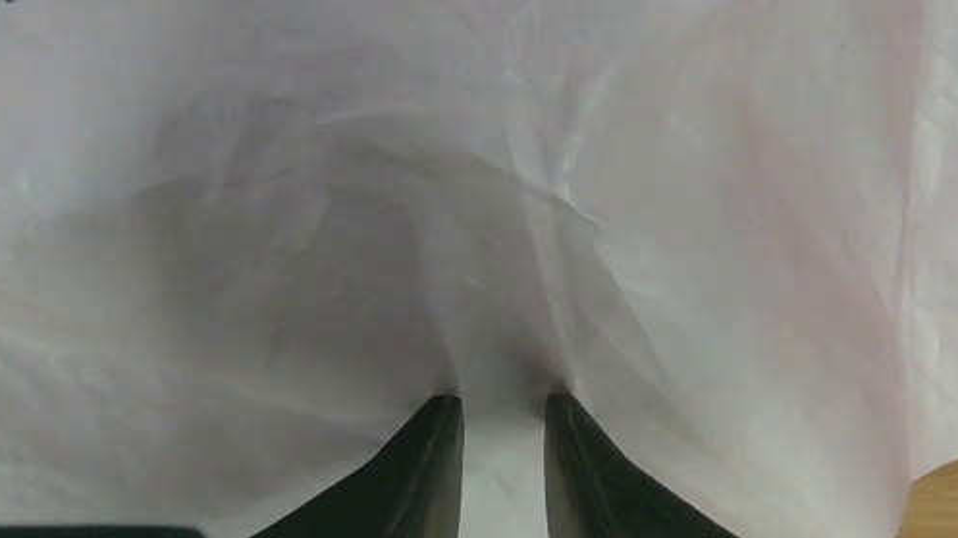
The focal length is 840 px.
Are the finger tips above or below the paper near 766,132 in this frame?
below
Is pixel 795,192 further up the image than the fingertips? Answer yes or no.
yes
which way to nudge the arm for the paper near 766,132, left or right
right
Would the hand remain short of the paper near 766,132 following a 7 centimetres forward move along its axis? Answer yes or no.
no
